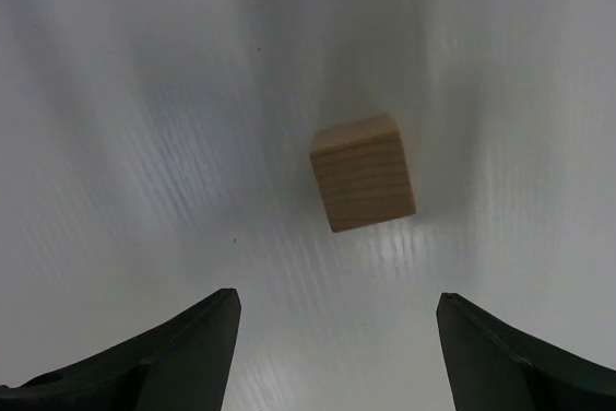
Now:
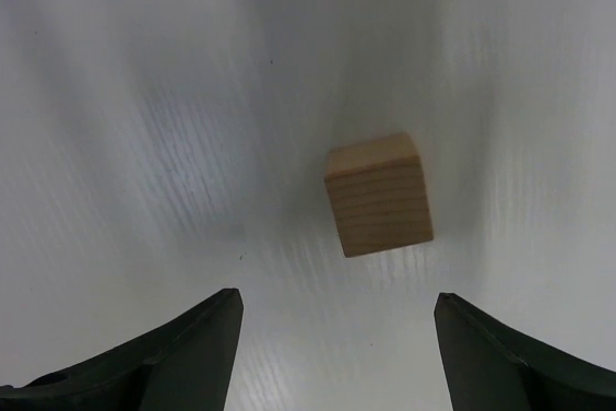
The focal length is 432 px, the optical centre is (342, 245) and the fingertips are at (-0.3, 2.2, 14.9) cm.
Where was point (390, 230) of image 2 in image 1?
[374, 204]
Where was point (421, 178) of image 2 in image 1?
[401, 154]
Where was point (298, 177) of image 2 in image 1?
[288, 160]
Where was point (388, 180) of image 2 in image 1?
[370, 156]
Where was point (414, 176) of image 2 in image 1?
[395, 151]
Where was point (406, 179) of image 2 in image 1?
[388, 155]
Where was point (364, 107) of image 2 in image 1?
[349, 90]
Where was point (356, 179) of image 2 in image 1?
[340, 156]
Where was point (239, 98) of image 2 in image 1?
[230, 86]
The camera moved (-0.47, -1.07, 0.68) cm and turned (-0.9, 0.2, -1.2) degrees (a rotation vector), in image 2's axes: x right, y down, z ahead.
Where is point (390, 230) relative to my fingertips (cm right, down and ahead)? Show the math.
Match in image 1: (374, 204)
Lens distortion: small
Corrected for the turn = (374, 204) rotated by (0.9, -0.2, 1.2) degrees = (373, 198)
Disparity in y = 198 - 230 = -32 px
Pixels from centre = 198 - 245 = -47 px
Depth = (focal length * move down - pixels from centre * move ahead) / disparity = (432 * (-1.07) - (-47) * 0.68) / (-32) = (-462.24 - (-31.96)) / (-32) = -430.28 / (-32) = 13.4 cm
Right of the camera = (x - centre x) * depth / focal length = (390 - 342) * 13.4 / 432 = 1.5 cm
Down from the camera = (y - centre y) * depth / focal length = (230 - 245) * 13.4 / 432 = -0.5 cm
Offset = (right, down, depth) - fingertips = (1.5, -0.5, 13.4) - (-0.3, 2.2, 14.9) = (1.8, -2.7, -1.5) cm
Between the fingers? no
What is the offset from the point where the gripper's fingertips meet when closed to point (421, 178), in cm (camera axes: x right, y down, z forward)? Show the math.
Match in image 1: (401, 154)
Lens distortion: small
Corrected for the turn = (401, 154) rotated by (0.9, -0.2, 1.2) degrees = (402, 148)
Disparity in y = 148 - 178 = -30 px
Pixels from centre = 148 - 245 = -97 px
Depth = (focal length * move down - pixels from centre * move ahead) / disparity = (432 * (-1.07) - (-97) * 0.68) / (-30) = (-462.24 - (-65.96)) / (-30) = -396.28 / (-30) = 13.2 cm
Right of the camera = (x - centre x) * depth / focal length = (421 - 342) * 13.2 / 432 = 2.4 cm
Down from the camera = (y - centre y) * depth / focal length = (178 - 245) * 13.2 / 432 = -2.0 cm
Offset = (right, down, depth) - fingertips = (2.4, -2.0, 13.2) - (-0.3, 2.2, 14.9) = (2.7, -4.2, -1.7) cm
Between the fingers? no
